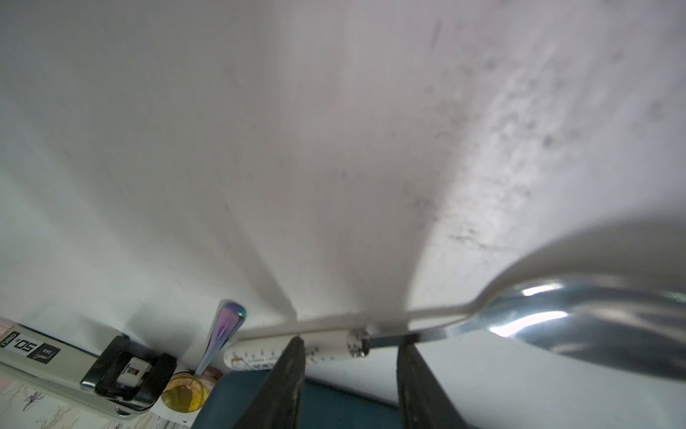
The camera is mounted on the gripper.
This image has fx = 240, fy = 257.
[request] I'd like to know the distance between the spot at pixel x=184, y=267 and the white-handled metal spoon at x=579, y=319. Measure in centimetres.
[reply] 12.2 cm
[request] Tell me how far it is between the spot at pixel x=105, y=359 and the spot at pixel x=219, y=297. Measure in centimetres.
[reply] 14.6 cm
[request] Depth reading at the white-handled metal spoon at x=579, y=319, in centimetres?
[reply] 5.9 cm
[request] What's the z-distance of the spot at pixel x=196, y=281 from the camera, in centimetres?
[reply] 9.5 cm
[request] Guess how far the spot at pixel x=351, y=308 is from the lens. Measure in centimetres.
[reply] 8.5 cm
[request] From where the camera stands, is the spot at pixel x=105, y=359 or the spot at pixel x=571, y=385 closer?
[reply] the spot at pixel x=571, y=385
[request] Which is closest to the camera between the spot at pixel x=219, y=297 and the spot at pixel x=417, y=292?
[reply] the spot at pixel x=417, y=292
